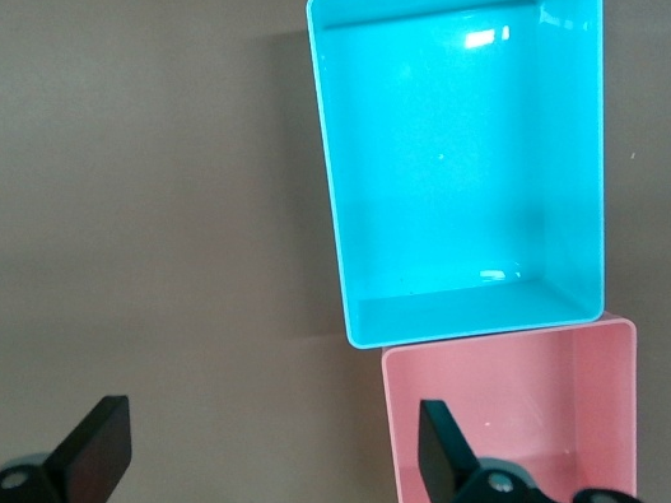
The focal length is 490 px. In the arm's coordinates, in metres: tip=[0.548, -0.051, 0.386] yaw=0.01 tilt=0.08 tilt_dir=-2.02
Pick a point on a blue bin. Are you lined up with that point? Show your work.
Blue bin: at (459, 77)
Spot straight below the gripper: (310, 219)
Gap right in the image ≈ 0.157 m
Gap up in the image ≈ 0.149 m
Image right, in the arm's axes = (cos(yaw), sin(yaw)) = (cos(0.01), sin(0.01)) = (1.000, 0.010)
Image up, in the arm's axes = (-sin(yaw), cos(yaw)) = (-0.010, 1.000)
Move = gap right × image right + gap up × image up = 0.157 × (1.000, 0.010) + 0.149 × (-0.010, 1.000) = (0.156, 0.151) m
Goal = tip + move = (0.548, -0.051) + (0.156, 0.151) = (0.704, 0.100) m
Length of the move = √(0.156² + 0.151²) = 0.217 m
Lined up (within 0.02 m)? 0.217 ≥ 0.02, so no
